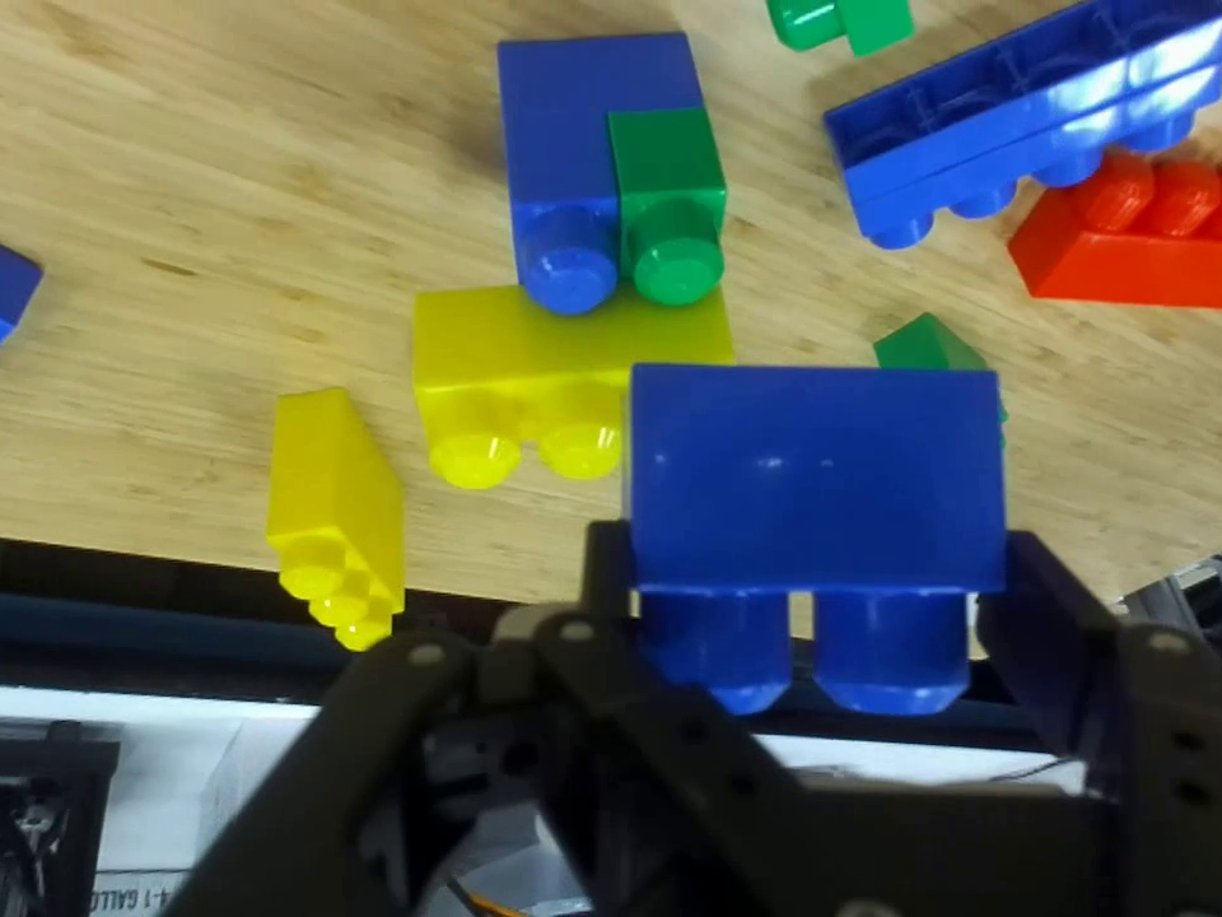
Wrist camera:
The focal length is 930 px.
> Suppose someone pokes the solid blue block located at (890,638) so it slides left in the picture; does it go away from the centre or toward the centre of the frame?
toward the centre
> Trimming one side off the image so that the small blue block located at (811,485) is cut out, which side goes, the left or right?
right
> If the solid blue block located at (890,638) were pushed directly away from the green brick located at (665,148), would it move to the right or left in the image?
right
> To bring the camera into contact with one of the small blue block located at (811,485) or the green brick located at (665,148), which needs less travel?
the small blue block
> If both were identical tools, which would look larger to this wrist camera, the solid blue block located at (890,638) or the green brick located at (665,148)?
the solid blue block
